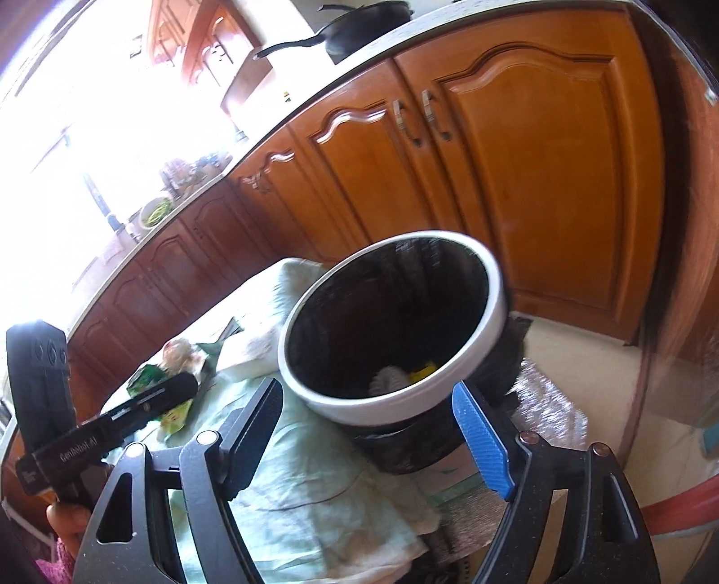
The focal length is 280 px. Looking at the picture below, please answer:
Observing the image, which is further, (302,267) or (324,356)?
(302,267)

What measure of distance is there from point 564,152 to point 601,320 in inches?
14.96

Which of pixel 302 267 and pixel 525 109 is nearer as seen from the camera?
pixel 525 109

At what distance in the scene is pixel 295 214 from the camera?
1.102 metres

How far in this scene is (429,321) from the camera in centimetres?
31.2

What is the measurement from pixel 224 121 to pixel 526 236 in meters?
2.330

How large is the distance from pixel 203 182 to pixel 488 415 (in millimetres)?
2031

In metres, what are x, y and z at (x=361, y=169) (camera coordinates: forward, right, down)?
(0.650, -0.011, -0.359)

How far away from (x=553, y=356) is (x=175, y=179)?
6.937ft

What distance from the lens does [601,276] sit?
391 mm

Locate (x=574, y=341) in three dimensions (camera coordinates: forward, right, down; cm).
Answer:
(53.3, 50.9, 7.9)

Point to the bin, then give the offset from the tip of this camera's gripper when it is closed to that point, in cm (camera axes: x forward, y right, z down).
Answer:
(492,287), offset (4.6, 8.5, -5.1)

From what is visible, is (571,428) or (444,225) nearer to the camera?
(571,428)

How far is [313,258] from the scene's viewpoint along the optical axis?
4.393 feet

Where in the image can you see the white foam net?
(387, 378)

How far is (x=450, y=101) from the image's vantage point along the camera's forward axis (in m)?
0.365

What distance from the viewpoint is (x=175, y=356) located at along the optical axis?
317 mm

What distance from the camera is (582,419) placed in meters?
0.283

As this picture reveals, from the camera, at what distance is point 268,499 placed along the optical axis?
0.525 ft
